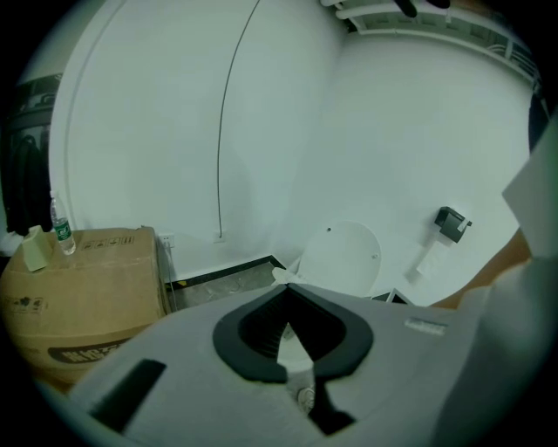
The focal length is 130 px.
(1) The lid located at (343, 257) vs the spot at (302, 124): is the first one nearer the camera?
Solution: Yes
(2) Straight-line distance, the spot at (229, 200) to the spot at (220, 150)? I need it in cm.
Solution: I'd say 30 cm.
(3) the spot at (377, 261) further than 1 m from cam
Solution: No
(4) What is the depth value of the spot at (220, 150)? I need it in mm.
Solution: Depth: 607 mm.
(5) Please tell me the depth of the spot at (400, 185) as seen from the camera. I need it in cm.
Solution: 61 cm from the camera.
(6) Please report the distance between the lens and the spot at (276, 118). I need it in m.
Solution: Depth: 0.71 m.
